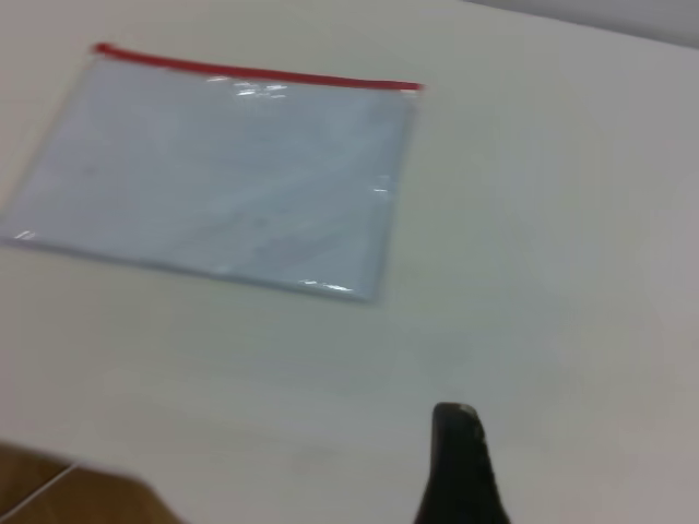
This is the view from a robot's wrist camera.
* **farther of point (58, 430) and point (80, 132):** Point (80, 132)
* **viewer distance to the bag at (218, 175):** 58 cm
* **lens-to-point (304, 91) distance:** 64 cm
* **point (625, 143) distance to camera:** 63 cm
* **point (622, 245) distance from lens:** 57 cm
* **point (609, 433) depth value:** 48 cm
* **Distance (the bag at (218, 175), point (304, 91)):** 13 cm
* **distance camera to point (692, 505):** 45 cm
